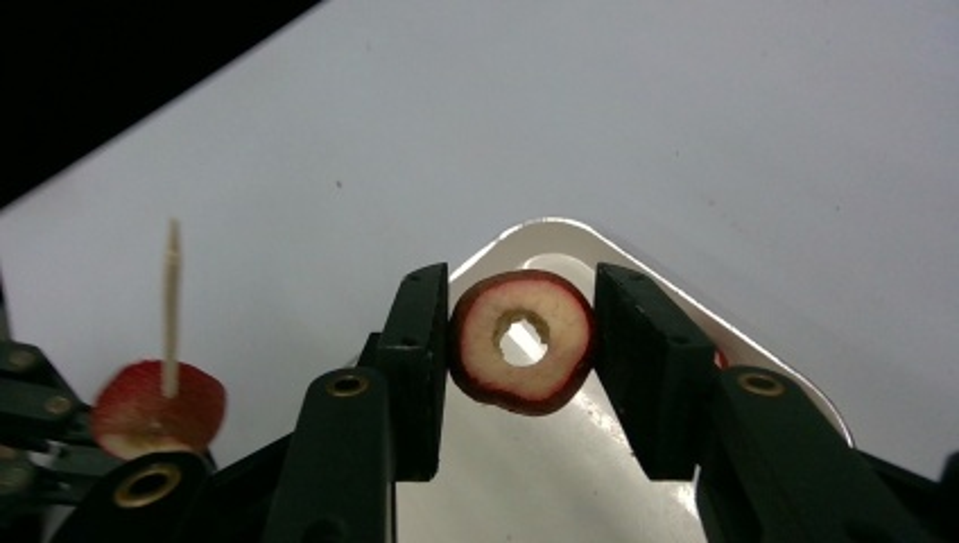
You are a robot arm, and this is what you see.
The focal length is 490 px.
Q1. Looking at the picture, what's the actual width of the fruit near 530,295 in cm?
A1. 2.3cm.

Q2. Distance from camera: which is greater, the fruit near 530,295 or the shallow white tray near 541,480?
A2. The shallow white tray.

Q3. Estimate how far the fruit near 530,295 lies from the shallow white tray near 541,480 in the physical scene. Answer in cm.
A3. 12.0cm.

